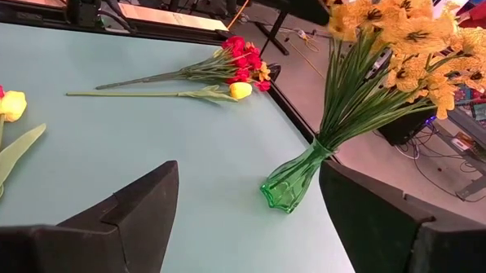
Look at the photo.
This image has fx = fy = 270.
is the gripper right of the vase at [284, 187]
No
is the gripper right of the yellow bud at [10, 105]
Yes
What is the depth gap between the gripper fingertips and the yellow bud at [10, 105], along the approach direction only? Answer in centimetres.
20.3 cm
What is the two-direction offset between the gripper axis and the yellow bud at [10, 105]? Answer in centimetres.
27.2 cm left, 3.1 cm down
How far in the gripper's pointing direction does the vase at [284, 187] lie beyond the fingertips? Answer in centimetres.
21.5 cm
